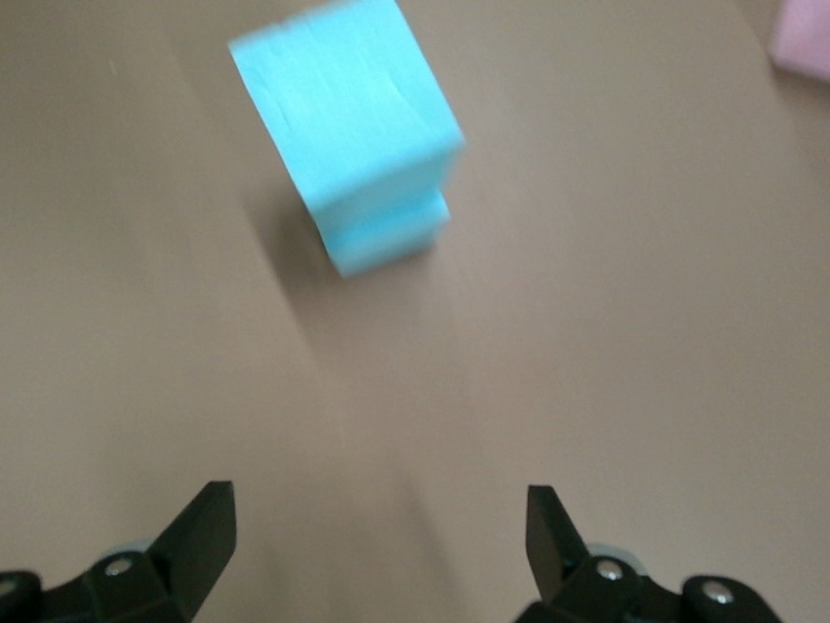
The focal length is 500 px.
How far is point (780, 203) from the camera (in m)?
0.31
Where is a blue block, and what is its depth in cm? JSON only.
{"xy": [339, 78], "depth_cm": 17.2}
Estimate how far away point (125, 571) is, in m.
0.10
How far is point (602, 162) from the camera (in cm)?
30.4
